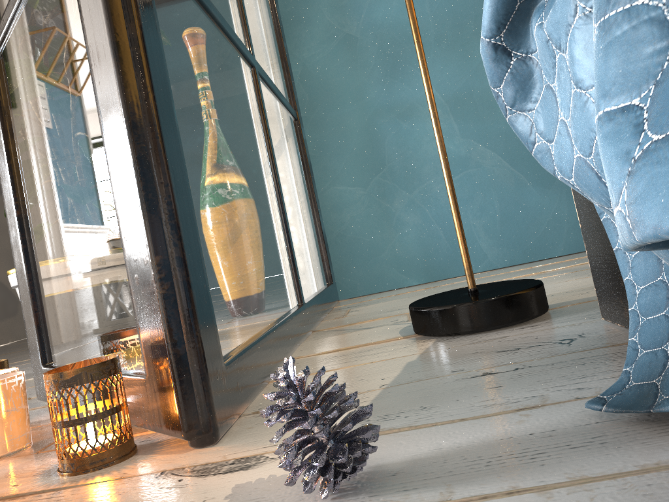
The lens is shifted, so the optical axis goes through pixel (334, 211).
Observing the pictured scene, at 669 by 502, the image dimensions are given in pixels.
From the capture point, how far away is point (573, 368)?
605 mm

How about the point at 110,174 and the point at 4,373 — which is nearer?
the point at 110,174

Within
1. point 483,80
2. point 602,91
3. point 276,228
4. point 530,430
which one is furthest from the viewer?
point 483,80

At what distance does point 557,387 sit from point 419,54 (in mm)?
653

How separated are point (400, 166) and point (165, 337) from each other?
1.45 meters

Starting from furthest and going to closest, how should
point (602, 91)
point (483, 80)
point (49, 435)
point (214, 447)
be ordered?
point (483, 80) → point (49, 435) → point (214, 447) → point (602, 91)

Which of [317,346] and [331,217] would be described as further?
[331,217]

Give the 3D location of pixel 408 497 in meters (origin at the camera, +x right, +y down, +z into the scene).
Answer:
(0.05, 0.19, 0.39)

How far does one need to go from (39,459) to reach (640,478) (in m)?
0.64

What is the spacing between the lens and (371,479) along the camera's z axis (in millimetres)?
428

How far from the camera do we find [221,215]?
83 centimetres

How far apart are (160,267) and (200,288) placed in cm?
6

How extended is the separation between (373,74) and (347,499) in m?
1.73

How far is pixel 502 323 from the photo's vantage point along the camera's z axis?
887 mm

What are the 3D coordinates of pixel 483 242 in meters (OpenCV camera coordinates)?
(0.50, 0.10, 1.93)

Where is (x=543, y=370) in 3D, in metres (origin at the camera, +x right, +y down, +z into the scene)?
(0.22, 0.17, 0.62)

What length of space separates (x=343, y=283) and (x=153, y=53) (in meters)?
1.40

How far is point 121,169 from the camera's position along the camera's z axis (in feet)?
2.10

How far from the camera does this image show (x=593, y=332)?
745 millimetres

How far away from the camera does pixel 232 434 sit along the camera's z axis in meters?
0.63

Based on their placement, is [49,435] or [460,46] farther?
[460,46]

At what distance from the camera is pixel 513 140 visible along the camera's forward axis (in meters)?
1.93

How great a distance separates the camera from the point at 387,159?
1.97 meters
